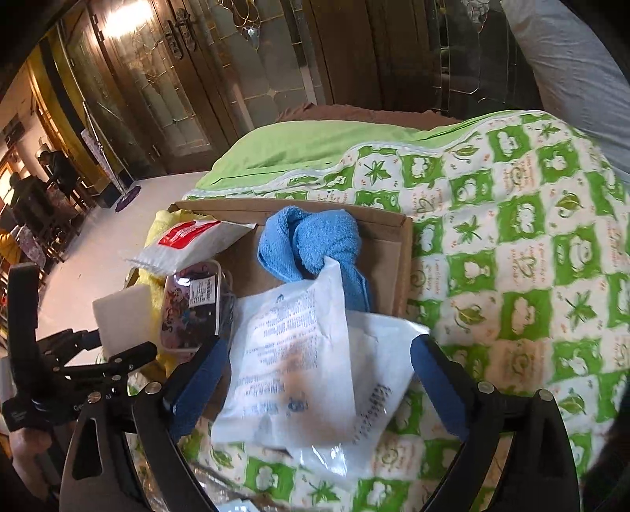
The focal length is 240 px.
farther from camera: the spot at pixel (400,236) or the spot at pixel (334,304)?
The spot at pixel (400,236)
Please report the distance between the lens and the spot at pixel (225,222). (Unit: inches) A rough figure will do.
10 inches
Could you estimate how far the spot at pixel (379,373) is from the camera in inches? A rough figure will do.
6 inches
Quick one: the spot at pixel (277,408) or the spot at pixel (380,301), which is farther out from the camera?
The spot at pixel (380,301)
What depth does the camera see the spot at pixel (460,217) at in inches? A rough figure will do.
8 inches
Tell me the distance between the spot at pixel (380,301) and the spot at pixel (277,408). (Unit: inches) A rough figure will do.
5 inches
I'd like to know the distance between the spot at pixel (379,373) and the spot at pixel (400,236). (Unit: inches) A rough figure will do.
6 inches
